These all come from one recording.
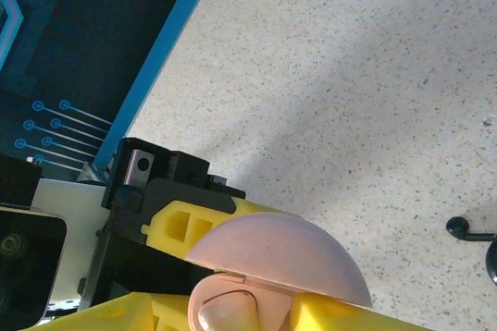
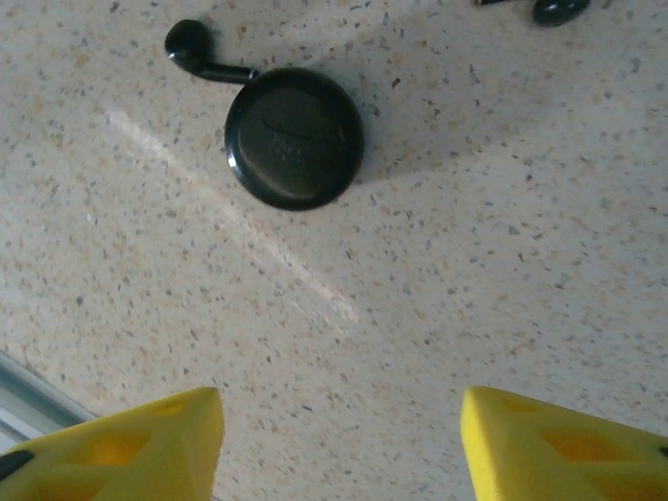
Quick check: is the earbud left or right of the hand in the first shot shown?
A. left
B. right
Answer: B
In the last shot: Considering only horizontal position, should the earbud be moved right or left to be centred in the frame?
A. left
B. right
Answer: B
